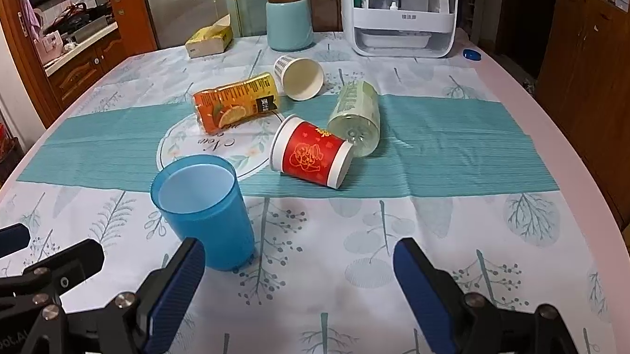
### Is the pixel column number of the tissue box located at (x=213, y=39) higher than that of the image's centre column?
no

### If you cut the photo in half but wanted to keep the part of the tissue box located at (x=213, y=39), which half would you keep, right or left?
left

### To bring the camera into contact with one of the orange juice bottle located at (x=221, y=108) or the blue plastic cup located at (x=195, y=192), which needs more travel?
the orange juice bottle

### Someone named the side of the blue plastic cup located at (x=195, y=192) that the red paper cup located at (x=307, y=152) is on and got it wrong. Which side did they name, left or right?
left

